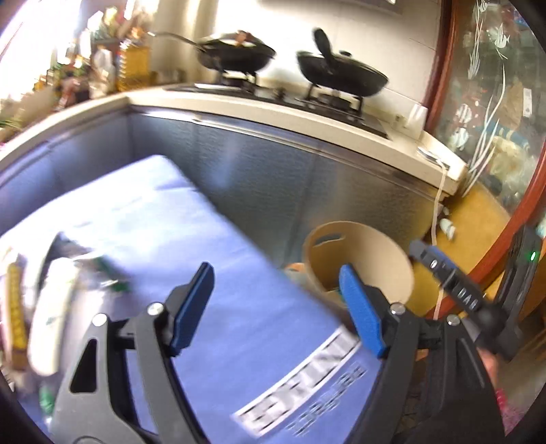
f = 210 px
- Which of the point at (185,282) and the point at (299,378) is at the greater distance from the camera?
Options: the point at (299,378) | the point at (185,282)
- the point at (185,282)
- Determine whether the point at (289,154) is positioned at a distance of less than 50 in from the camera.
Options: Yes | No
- Yes
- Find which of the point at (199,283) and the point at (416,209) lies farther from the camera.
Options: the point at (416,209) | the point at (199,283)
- the point at (416,209)
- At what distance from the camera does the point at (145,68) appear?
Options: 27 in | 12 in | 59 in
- 27 in
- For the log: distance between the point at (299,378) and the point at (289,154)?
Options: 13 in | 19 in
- 19 in
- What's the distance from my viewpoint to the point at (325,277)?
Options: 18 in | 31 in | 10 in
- 18 in
